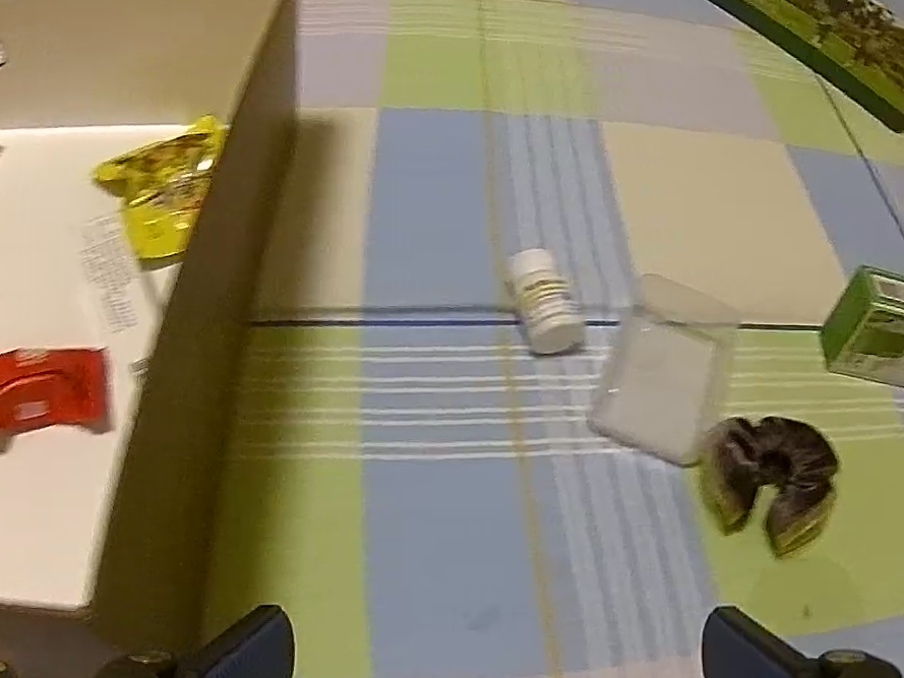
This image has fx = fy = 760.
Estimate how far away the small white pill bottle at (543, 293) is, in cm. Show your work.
Physical size ≈ 5.3 cm
Edge pixels: (530, 249), (562, 352)
Size in the image = √((562 - 530)² + (352 - 249)²) = 108 px
Depth = focal length · physical size / size in the image = 760 · 5.3 / 108 = 37.3 cm
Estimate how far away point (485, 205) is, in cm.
40.9
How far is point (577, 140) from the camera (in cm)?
45.4
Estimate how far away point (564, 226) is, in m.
0.411
